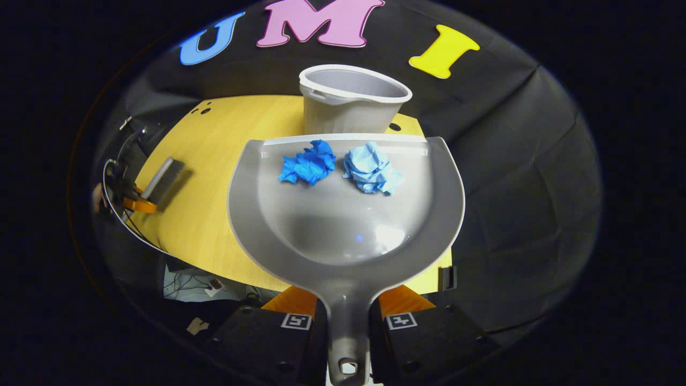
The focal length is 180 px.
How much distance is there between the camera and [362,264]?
0.467ft

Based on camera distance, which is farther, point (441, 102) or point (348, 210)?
point (441, 102)

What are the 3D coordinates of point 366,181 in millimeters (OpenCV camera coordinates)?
(21, -17, 161)

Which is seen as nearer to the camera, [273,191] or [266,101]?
[273,191]

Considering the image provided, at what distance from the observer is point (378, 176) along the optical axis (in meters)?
0.158

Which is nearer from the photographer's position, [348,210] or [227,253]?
[348,210]

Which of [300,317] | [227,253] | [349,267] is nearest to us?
[300,317]

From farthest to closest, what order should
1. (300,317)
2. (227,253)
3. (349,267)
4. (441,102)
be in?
(441,102) → (227,253) → (349,267) → (300,317)

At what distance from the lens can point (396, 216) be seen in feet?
0.518

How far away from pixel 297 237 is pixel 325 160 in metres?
0.090

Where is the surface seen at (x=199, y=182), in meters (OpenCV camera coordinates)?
(-0.370, -0.043, 0.319)

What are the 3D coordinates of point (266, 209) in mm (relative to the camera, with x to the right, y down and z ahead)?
(-79, 14, 162)

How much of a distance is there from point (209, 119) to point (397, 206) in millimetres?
711

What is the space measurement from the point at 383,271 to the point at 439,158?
0.139 meters

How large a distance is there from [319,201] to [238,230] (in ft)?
0.267

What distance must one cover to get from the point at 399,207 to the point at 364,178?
47 millimetres

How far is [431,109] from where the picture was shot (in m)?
0.516

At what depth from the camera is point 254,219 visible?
0.474 ft

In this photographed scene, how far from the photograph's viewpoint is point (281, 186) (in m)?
0.171

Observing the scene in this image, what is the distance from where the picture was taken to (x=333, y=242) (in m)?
0.153

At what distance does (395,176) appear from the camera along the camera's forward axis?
163 millimetres

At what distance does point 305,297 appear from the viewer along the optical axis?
95 millimetres

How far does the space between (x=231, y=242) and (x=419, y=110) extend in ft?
2.489
